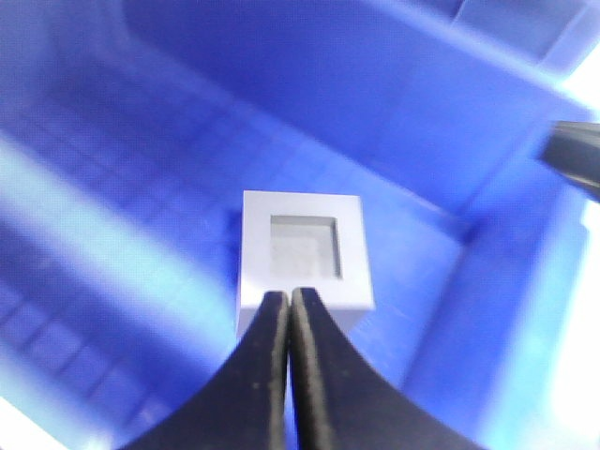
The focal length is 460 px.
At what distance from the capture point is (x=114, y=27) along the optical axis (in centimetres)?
51.6

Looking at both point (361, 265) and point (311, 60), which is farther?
point (311, 60)

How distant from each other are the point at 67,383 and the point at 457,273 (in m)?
0.328

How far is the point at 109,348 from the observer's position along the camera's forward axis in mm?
351

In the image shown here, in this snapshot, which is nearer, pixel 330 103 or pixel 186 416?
pixel 186 416

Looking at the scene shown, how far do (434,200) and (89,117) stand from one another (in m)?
0.362

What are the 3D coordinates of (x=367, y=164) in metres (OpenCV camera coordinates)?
(0.077, -0.042, 0.477)

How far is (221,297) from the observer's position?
0.385m

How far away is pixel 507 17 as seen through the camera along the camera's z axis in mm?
467

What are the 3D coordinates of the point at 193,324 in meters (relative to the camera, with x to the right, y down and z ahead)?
(-0.080, 0.096, 0.369)

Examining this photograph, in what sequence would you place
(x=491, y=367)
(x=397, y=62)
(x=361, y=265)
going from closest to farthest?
1. (x=491, y=367)
2. (x=361, y=265)
3. (x=397, y=62)

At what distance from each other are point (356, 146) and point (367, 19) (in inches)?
5.23

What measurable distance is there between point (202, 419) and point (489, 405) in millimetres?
183

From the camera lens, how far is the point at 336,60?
41.0 centimetres

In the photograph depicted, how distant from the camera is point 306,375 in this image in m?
0.086

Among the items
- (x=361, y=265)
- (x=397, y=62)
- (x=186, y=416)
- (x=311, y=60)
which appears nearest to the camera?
(x=186, y=416)

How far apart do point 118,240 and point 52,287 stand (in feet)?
0.205

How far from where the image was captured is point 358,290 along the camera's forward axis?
32.4 cm

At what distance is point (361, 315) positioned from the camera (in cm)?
33.2

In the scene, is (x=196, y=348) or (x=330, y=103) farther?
(x=330, y=103)

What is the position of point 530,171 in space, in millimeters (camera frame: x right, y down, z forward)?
(193, -28, 381)

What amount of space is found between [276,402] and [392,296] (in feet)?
1.158

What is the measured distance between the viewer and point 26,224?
0.401 meters
